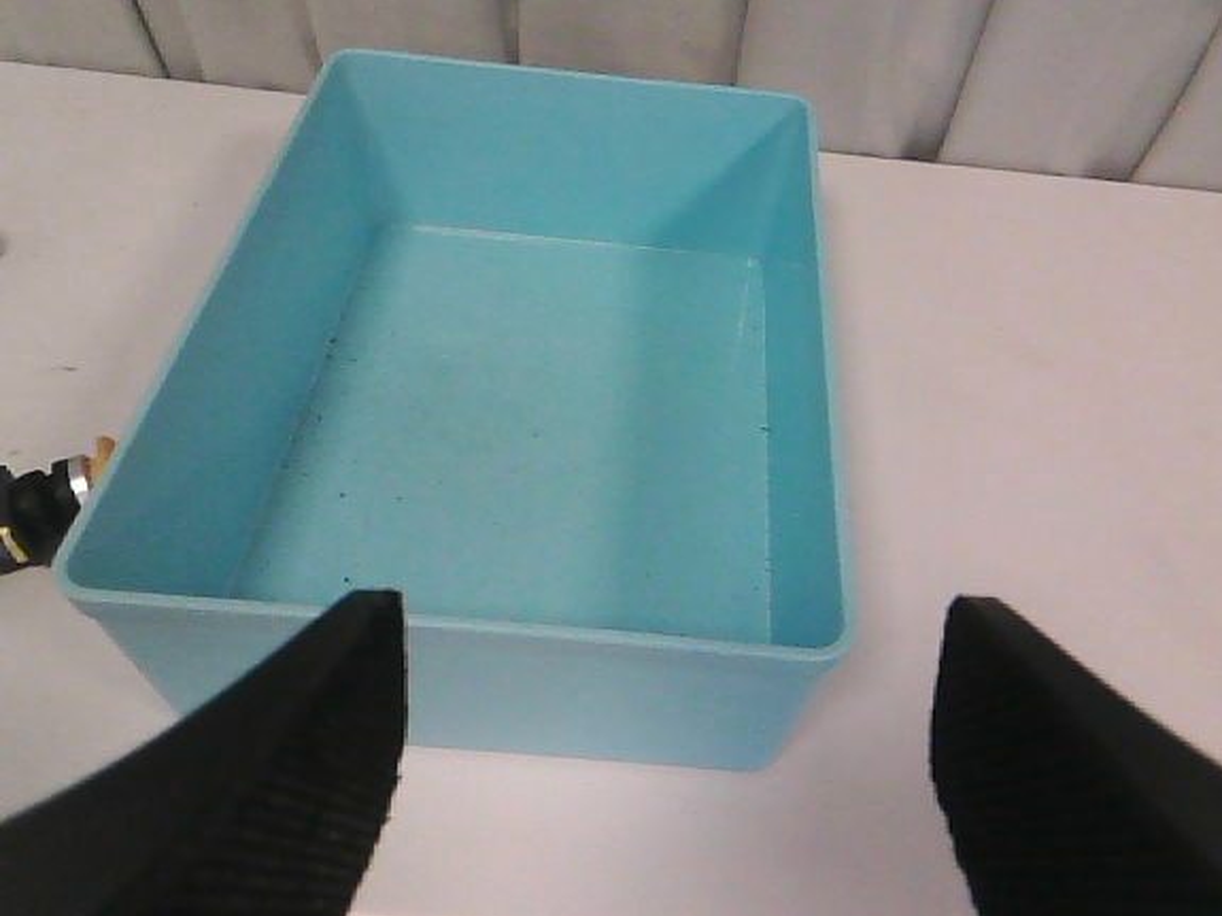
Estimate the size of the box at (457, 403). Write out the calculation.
Actual size ~ 23.6 cm
Edges: (165, 373), (831, 442)
Size in the image = sqrt((831 - 165)**2 + (442 - 373)**2) = 670 px
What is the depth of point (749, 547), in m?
0.457
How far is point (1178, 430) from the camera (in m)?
0.531
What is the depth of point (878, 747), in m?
0.407
